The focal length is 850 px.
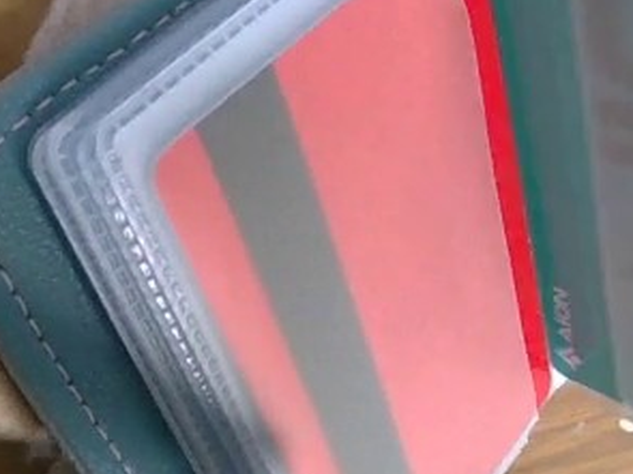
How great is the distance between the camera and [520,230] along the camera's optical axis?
131 mm

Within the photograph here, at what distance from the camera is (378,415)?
0.389 ft

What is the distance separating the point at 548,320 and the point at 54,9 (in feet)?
0.316

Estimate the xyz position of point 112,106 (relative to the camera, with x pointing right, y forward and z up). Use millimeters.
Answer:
(-18, 74, 12)

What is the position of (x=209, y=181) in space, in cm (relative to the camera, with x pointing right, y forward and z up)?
(-1.1, 8.5, 0.6)

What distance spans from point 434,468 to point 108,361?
69mm

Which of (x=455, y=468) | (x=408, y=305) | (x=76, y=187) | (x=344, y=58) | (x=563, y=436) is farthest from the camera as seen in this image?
(x=563, y=436)

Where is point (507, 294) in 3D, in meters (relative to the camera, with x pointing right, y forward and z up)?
(0.029, 0.134, -0.009)

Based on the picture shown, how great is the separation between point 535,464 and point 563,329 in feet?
0.165

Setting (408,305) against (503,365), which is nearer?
(408,305)

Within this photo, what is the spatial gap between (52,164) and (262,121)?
0.026 meters

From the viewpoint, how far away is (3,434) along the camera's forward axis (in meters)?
0.083

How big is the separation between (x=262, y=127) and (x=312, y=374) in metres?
0.033

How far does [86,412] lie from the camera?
8.2 centimetres

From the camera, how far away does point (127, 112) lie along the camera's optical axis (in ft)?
0.245

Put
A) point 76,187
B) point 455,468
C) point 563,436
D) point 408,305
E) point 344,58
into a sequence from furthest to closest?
point 563,436, point 455,468, point 408,305, point 344,58, point 76,187

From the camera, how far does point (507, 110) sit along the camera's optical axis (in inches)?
4.70

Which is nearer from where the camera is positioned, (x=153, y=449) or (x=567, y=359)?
(x=153, y=449)

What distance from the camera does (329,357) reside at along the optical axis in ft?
0.351

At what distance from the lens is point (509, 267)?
0.132 m

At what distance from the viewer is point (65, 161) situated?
2.83 inches

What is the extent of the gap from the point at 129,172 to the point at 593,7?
2.24 inches

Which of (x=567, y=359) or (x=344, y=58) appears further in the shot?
(x=567, y=359)
